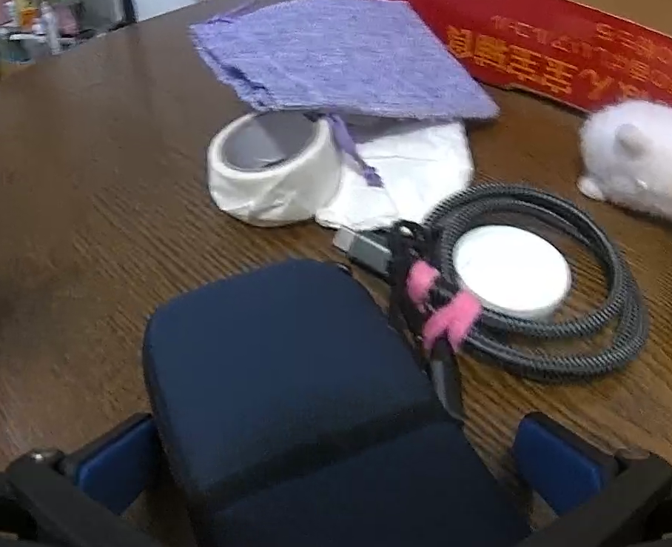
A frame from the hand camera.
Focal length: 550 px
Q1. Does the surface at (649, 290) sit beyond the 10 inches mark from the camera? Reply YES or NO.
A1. NO.

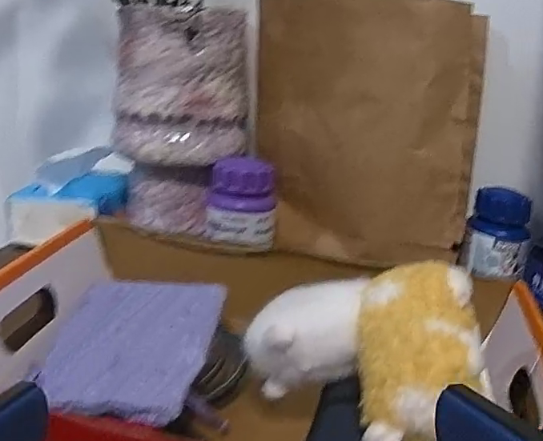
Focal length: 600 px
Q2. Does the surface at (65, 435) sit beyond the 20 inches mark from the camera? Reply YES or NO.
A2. NO.

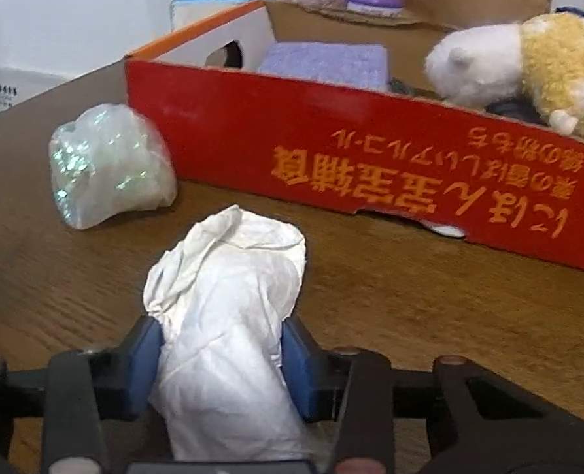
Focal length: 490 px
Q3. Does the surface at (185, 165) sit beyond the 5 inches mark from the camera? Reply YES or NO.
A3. YES.

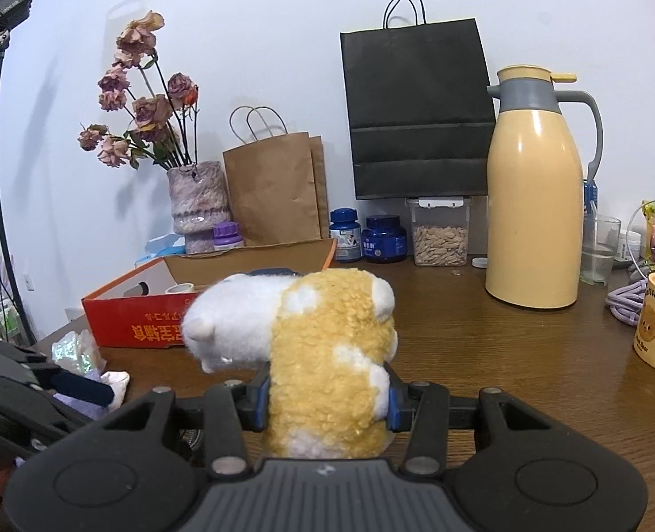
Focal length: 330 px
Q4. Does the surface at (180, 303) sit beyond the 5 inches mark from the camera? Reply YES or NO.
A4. YES.

